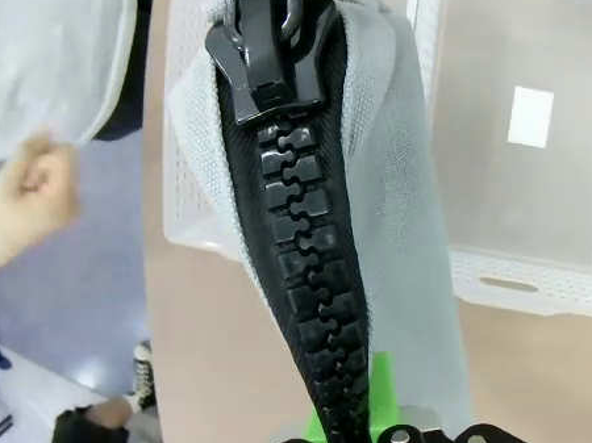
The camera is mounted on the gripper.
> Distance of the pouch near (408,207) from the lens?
14.4 cm
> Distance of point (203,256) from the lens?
53.2 cm
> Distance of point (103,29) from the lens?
54.8 cm
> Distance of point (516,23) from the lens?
36.2 cm
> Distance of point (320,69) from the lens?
10.6 cm
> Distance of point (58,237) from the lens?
182.6 cm
